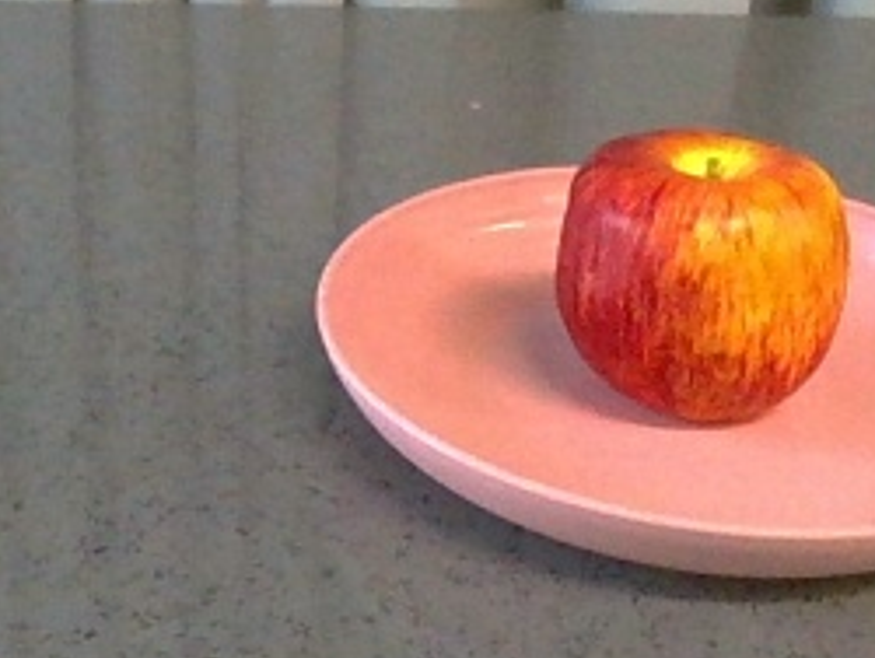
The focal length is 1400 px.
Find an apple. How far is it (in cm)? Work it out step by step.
Pixel: (705, 271)
Edges: (557, 248), (842, 305)
Apparent size = sqrt((842 - 557)**2 + (305 - 248)**2) = 291 px
True size ~ 6.8 cm
Depth = focal length * true size / apparent size = 1400 * 6.8 / 291 = 32.7 cm
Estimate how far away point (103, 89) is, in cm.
59.4
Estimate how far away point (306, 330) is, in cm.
40.4
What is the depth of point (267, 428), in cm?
35.5
